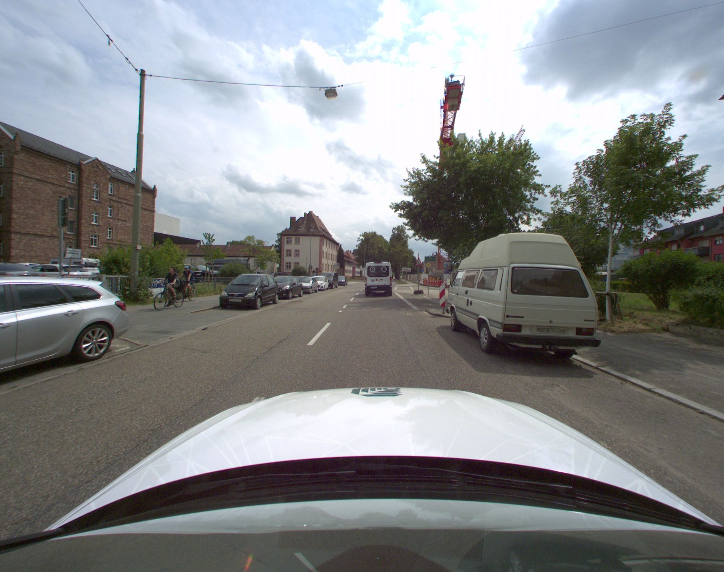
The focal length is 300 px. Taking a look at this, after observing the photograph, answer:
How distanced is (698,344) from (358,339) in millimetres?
7841

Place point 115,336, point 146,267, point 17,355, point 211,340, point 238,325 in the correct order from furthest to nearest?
point 146,267
point 238,325
point 211,340
point 115,336
point 17,355

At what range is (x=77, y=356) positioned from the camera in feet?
17.7

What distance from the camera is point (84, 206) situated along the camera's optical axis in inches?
1922

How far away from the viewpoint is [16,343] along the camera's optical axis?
4.43 meters

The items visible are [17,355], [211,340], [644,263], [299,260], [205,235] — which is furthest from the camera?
[299,260]

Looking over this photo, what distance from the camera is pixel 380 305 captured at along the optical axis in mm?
15348

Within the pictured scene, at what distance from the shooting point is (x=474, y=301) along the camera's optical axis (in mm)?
6678

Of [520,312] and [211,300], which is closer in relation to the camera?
[520,312]

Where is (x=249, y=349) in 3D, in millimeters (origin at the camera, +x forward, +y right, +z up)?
(6433, -2346, -1313)

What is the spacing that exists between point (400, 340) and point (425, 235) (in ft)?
48.3

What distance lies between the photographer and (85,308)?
17.9 ft

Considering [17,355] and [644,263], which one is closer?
[17,355]

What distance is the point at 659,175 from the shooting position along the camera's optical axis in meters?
8.06

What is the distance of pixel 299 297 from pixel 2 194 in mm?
49209

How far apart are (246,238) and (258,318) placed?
22.7 metres

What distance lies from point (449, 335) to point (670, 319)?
650cm

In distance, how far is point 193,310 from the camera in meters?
12.3

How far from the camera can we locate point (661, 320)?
8.48 m

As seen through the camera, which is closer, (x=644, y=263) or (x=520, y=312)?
(x=520, y=312)

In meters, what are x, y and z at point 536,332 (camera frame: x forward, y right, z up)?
(5.37, 3.16, -0.82)

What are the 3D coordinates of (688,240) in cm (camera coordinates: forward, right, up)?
(5241, 5954, 817)

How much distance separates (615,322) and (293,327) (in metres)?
9.73
